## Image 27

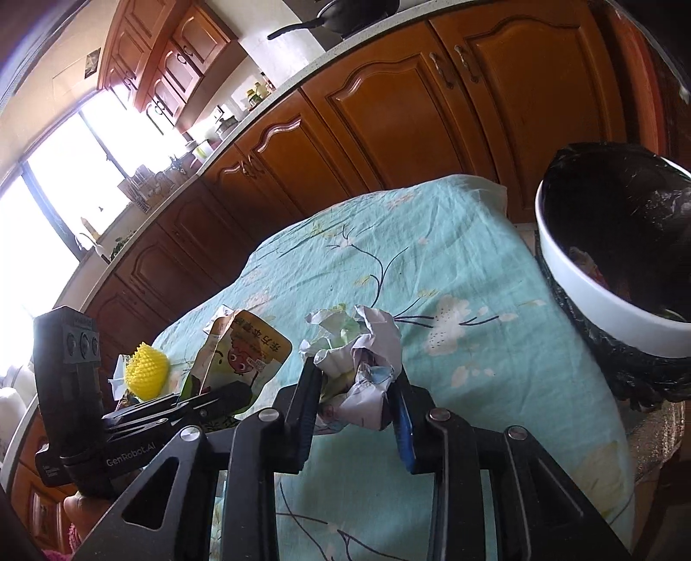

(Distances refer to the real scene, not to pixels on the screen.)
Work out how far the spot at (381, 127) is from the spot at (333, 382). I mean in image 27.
~798mm
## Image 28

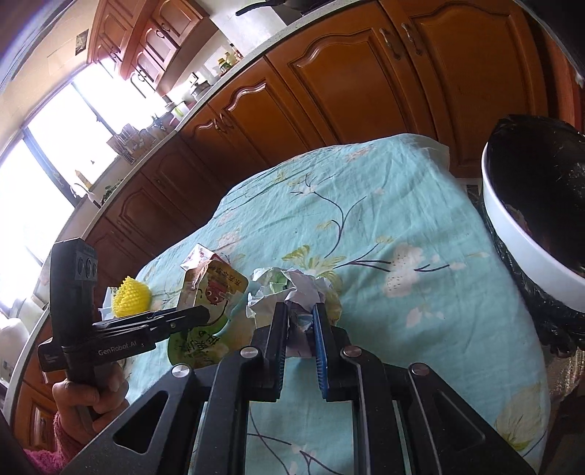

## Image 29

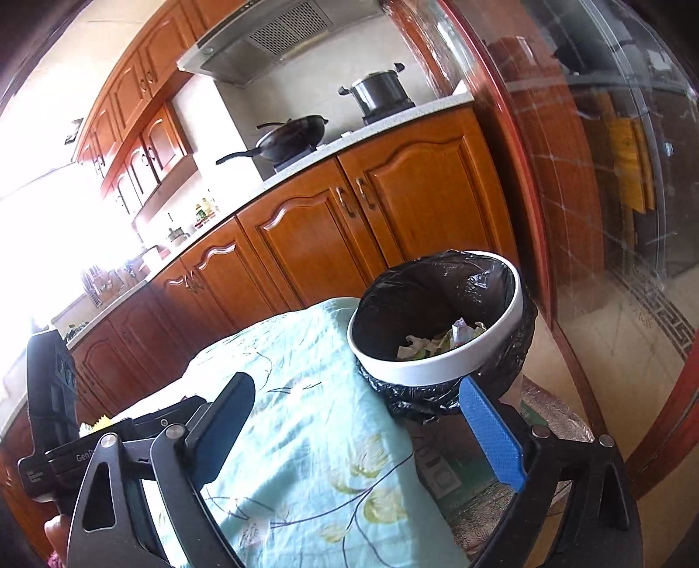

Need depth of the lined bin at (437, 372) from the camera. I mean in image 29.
Close to 209mm.
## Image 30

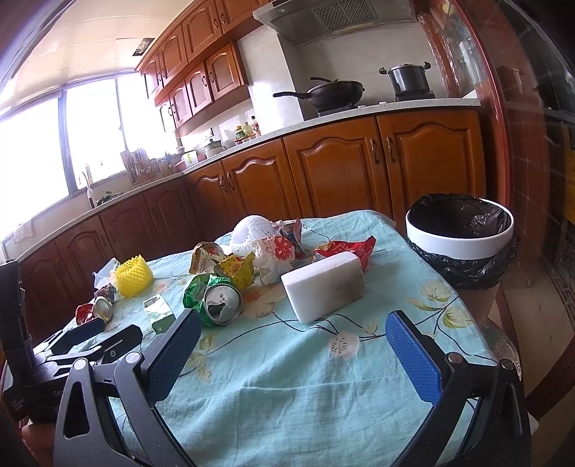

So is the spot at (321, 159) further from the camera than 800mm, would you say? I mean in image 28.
no
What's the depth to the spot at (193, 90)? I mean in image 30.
Its depth is about 1359mm.
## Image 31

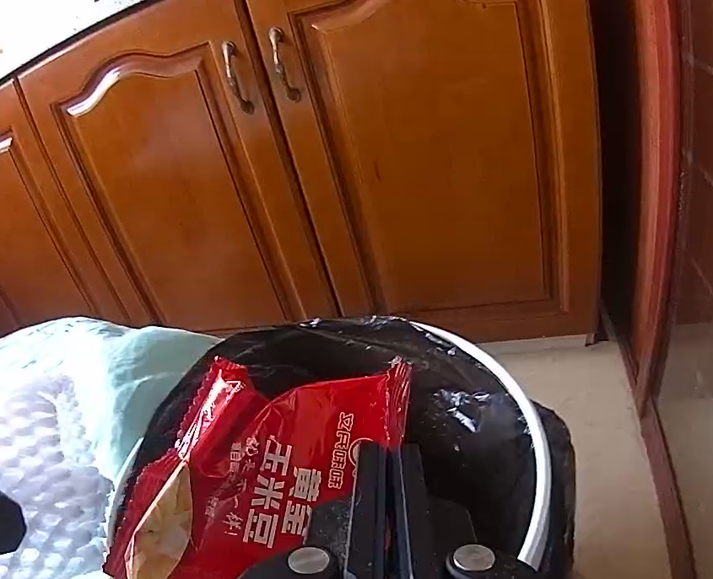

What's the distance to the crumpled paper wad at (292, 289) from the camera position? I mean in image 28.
I'd estimate 134mm.
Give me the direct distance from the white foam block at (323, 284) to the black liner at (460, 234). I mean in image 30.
Estimated: 352mm.
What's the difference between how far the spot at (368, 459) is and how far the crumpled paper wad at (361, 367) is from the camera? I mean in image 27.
The spot at (368, 459) sits 36mm further back.
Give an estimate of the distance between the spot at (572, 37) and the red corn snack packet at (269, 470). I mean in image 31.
662mm
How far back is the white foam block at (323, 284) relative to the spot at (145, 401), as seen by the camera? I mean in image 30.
The white foam block at (323, 284) is farther by 167mm.
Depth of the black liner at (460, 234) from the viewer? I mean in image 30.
Close to 357mm.
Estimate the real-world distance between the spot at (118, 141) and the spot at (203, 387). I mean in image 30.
2279mm
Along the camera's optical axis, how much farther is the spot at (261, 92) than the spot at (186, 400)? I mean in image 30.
It's 1040mm farther away.
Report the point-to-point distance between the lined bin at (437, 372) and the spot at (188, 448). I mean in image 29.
Approximately 189mm.
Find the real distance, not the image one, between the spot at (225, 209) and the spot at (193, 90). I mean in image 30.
Straight line: 1118mm.
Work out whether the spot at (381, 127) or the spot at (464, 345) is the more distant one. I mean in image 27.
Farther: the spot at (381, 127)
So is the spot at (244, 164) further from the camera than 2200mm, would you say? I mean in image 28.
no
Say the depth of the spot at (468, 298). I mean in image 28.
I'd estimate 110mm.
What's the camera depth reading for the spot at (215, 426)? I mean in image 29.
Depth: 77mm.
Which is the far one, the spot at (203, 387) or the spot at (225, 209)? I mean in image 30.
The spot at (225, 209) is the more distant one.
